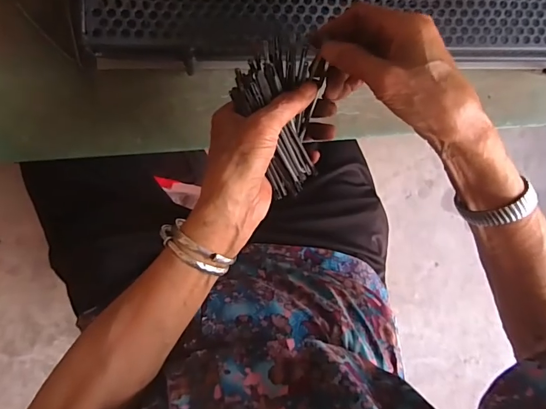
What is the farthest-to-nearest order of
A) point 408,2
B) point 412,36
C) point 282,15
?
point 408,2
point 282,15
point 412,36

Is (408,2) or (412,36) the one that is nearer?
(412,36)

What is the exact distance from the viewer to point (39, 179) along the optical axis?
0.487 metres

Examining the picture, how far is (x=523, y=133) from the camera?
121.4cm

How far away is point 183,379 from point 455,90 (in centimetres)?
29.2

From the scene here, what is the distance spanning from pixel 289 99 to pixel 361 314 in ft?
0.850

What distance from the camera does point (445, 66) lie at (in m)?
0.277

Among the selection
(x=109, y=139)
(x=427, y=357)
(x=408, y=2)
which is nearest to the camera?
(x=109, y=139)

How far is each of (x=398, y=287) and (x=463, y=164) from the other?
951mm

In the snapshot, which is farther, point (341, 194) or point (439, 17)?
point (341, 194)

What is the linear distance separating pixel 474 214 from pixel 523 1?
332 millimetres

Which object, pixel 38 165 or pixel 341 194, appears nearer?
pixel 38 165

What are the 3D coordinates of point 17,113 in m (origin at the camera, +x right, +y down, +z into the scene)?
(-0.267, -0.096, 0.411)

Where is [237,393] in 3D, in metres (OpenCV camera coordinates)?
(-0.026, 0.133, 0.311)

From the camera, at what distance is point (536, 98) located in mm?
519

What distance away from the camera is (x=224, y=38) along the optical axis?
0.361 m

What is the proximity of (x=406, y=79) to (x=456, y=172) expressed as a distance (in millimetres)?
89

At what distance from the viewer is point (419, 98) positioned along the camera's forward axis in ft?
0.926

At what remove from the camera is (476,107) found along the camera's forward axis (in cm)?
28.4

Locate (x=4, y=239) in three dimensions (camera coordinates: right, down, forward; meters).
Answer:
(-0.642, 0.079, 0.979)

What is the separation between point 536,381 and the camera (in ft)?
1.061

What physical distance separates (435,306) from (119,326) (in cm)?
114.3

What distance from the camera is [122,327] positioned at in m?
0.304
